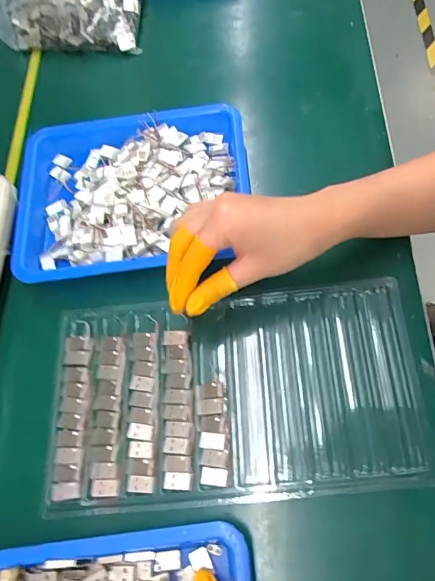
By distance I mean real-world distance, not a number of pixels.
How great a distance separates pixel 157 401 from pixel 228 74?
14.48 inches

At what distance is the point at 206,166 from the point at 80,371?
0.220 metres

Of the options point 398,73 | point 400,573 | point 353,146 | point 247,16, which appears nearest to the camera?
point 400,573

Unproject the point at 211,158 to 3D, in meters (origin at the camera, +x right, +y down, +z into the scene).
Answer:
(-0.004, -0.130, 0.426)

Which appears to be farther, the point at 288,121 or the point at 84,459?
the point at 288,121

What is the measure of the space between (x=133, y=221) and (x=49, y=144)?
0.450 feet

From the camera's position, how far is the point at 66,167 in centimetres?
46.0

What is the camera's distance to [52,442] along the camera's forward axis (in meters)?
0.345

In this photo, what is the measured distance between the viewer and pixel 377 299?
34.7 cm

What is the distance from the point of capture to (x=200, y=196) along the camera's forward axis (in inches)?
15.65

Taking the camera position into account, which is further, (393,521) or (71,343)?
(71,343)

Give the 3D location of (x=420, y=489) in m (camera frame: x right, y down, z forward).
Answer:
(0.146, 0.143, 0.288)

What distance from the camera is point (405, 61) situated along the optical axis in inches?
60.46

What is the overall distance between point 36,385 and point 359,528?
29.8 cm

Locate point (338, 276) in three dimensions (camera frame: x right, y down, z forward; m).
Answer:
(0.107, -0.012, 0.362)

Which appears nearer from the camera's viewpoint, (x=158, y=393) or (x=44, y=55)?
(x=158, y=393)

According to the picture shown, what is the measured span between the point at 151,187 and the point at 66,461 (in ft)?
0.808

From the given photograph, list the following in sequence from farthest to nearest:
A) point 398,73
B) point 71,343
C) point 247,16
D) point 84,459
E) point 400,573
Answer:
point 398,73
point 247,16
point 71,343
point 84,459
point 400,573

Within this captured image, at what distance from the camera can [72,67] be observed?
0.543 metres

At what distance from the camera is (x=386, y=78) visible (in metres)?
1.603

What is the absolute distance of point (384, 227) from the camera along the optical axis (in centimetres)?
32.9

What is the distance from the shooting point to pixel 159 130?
17.36 inches

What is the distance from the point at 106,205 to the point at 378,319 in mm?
265
